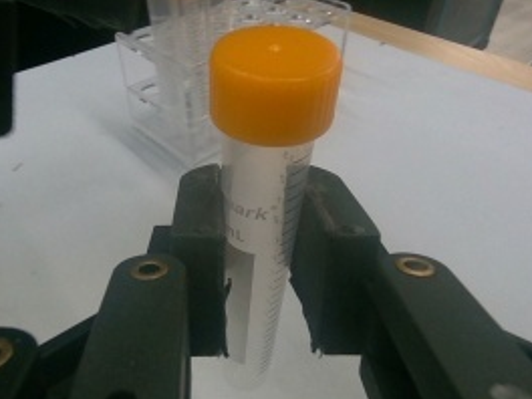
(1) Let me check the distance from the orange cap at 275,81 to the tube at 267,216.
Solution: 2.6 cm.
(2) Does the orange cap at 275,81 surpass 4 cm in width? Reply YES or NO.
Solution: NO.
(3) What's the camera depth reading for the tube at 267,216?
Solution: 7.3 cm.
